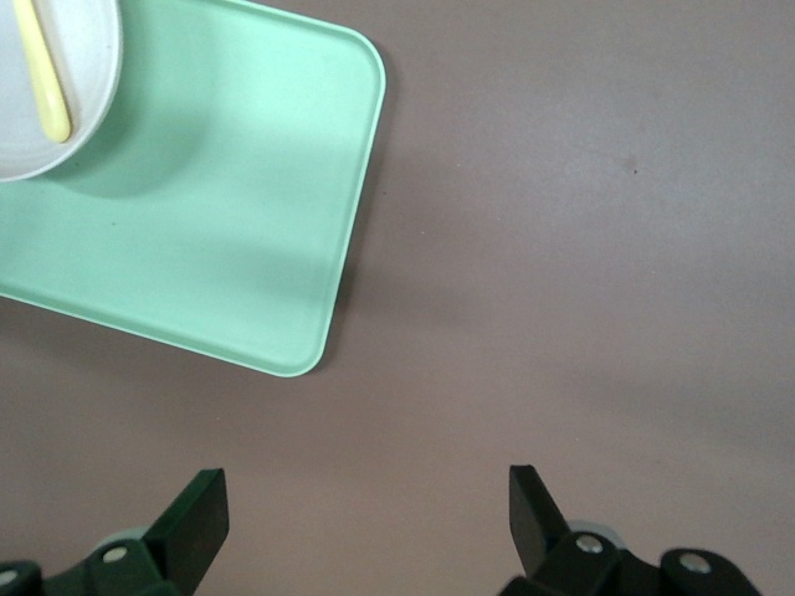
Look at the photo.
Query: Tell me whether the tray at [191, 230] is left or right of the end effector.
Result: To grasp the tray at [191, 230], the jaws have to slide left.
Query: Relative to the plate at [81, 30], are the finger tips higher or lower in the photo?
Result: In the photo, the finger tips appear lower than the plate at [81, 30].
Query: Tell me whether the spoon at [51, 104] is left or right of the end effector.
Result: To grasp the spoon at [51, 104], the jaws have to slide left.
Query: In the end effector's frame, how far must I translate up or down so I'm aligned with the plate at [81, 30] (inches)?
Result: The TCP, moving up or down in gripper coordinates to center on the plate at [81, 30], needs to go 9.0 inches up.
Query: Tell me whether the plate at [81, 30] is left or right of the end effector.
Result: To grasp the plate at [81, 30], the jaws have to slide left.
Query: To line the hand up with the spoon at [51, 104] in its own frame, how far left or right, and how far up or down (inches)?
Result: The alignment correction needed for the spoon at [51, 104] in the gripper's own frame is 9.5 inches left and 7.1 inches up.
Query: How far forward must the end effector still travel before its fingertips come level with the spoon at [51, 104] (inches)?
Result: Along where the gripper points, the separation between its tips and the spoon at [51, 104] is 8.2 inches.
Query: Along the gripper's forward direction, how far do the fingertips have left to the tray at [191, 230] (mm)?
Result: The axial distance from the jaws to the tray at [191, 230] is 225 millimeters.
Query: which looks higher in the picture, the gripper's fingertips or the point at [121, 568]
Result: The gripper's fingertips are higher in the picture.
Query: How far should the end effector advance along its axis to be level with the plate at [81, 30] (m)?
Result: Depth-wise, along the approach, the plate at [81, 30] lies in front of the fingers by 0.200 meters.
